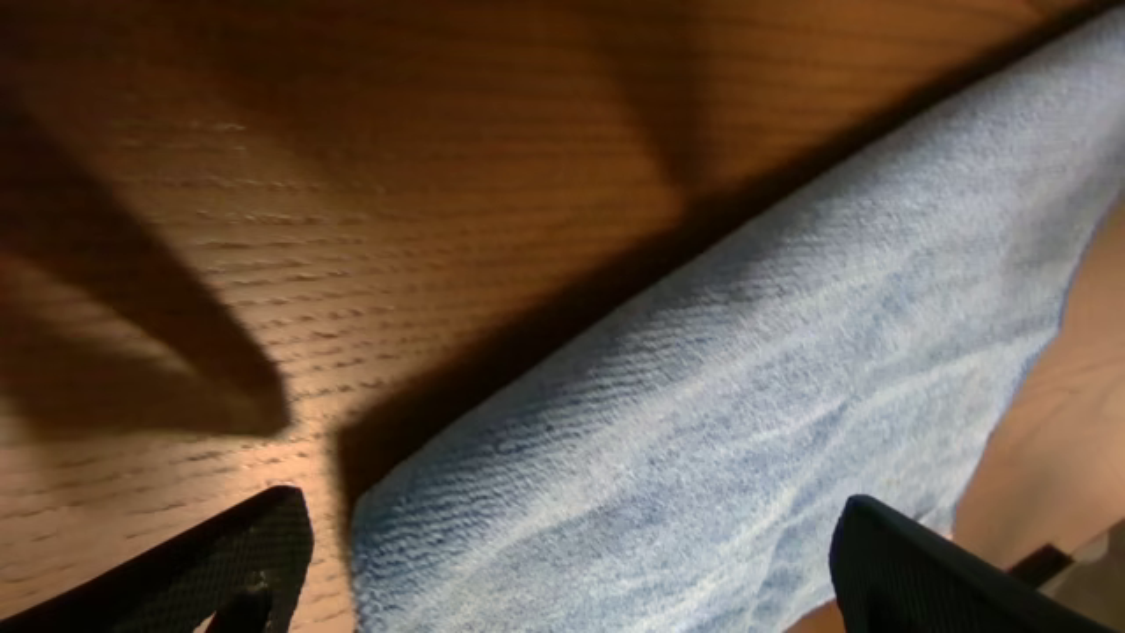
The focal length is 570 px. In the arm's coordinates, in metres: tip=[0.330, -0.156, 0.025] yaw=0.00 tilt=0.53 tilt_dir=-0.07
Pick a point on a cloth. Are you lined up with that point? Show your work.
Cloth: pixel (619, 503)
Spot straight below the gripper: (509, 447)
Error right in the image ≈ 0.035 m
Error up in the image ≈ -0.042 m
Image right, in the arm's axes = (cos(yaw), sin(yaw)) = (cos(0.00), sin(0.00)) = (1.000, 0.000)
Image up, in the arm's axes = (-sin(yaw), cos(yaw)) = (0.000, 1.000)
Move = error right × image right + error up × image up = 0.035 × (1.000, 0.000) + (-0.042) × (0.000, 1.000) = (0.035, -0.042) m
New position = tip + move = (0.330, -0.156) + (0.035, -0.042) = (0.365, -0.198) m
Distance to move = √(0.035² + (-0.042)²) = 0.055 m
Lined up (within 0.02 m)? 0.055 ≥ 0.02, so no
